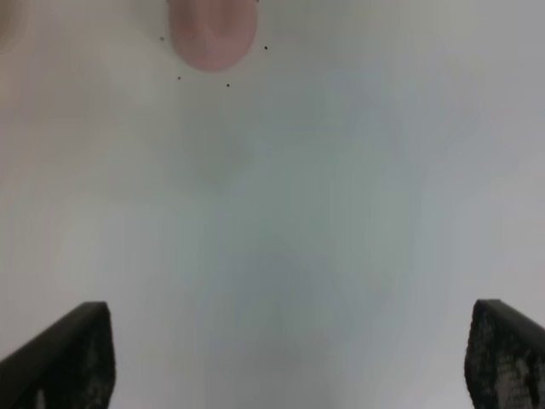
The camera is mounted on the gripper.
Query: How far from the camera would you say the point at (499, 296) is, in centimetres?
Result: Its depth is about 34.4 cm.
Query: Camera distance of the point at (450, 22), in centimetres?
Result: About 38.1 cm from the camera.
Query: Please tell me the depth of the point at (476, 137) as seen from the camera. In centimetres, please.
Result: About 36.3 cm from the camera.
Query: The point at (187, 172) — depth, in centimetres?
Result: Approximately 36.6 cm.
